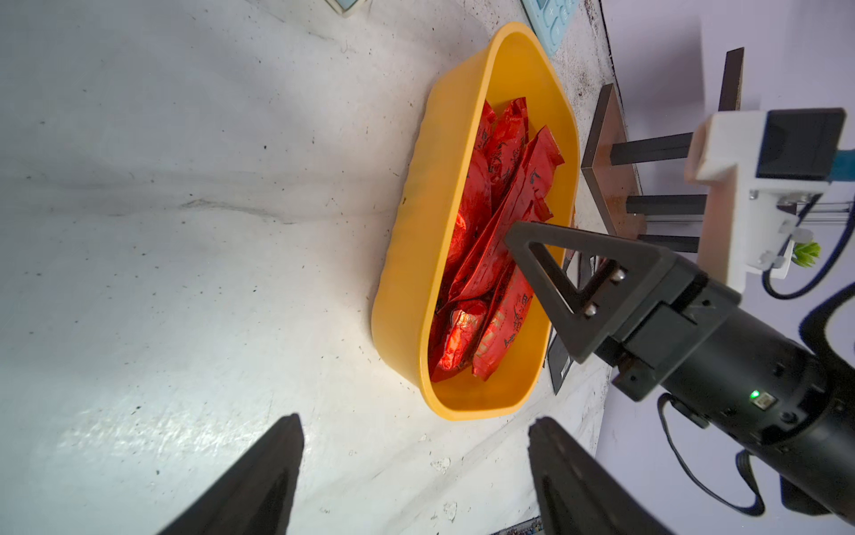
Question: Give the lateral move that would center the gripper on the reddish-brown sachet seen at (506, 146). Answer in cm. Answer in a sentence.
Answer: Measured sideways from the fingers, the position of the reddish-brown sachet seen at (506, 146) is 7.1 centimeters right.

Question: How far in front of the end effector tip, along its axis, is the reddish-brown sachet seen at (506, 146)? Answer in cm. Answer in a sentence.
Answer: The axial distance from the jaws to the reddish-brown sachet seen at (506, 146) is 20.0 centimeters.

